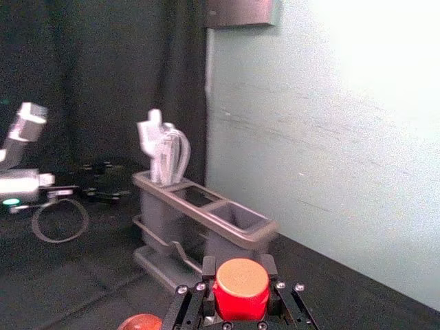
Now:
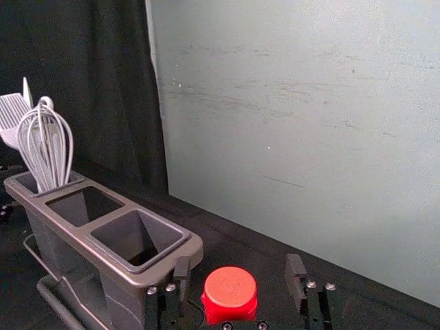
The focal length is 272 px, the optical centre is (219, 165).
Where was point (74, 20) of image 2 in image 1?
[153, 56]
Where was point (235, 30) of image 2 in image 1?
[282, 75]
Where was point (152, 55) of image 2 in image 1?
[207, 87]
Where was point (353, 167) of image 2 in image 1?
[374, 198]
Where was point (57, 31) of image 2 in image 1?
[139, 64]
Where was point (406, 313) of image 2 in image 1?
[407, 307]
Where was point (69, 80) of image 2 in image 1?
[140, 102]
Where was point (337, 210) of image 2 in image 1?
[356, 234]
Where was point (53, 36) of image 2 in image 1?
[135, 67]
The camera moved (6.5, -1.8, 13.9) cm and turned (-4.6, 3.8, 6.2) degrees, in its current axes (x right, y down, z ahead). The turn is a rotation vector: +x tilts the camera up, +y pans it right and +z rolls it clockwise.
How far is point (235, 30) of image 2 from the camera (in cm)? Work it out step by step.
Match in image 1: (282, 75)
Lens distortion: small
Corrected for the turn = (282, 75) rotated by (4.6, -3.8, -6.2) degrees = (254, 46)
Disparity in x = 254 - 235 = 19 px
Pixels from centre = 254 - 219 = 35 px
Depth = (focal length × move right - pixels from centre × move ahead) / disparity = (272 × 6.5 - 35 × 13.9) / 19 = (1768 - 486.5) / 19 = 1281.5 / 19 = 67.4 cm
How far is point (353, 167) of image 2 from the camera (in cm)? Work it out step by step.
Match in image 1: (374, 198)
Lens distortion: small
Corrected for the turn = (374, 198) rotated by (4.6, -3.8, -6.2) degrees = (352, 160)
Disparity in y = 160 - 167 = -7 px, too small to triangulate
Estimated depth ≈ 63.1 cm
